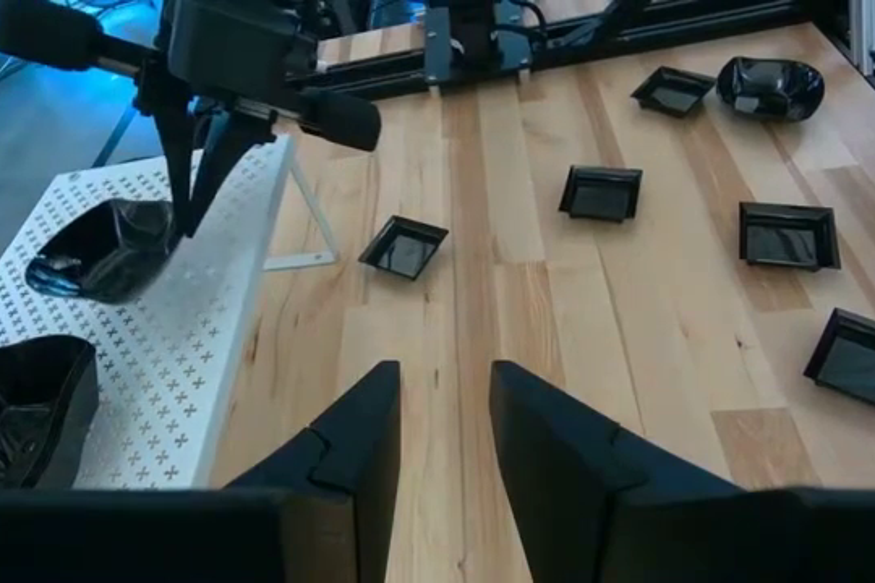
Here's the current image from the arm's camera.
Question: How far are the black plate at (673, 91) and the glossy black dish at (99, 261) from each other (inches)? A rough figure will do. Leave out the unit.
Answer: 21

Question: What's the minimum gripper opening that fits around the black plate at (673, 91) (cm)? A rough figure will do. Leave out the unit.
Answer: 6

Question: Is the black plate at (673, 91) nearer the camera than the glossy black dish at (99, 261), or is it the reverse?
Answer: glossy black dish

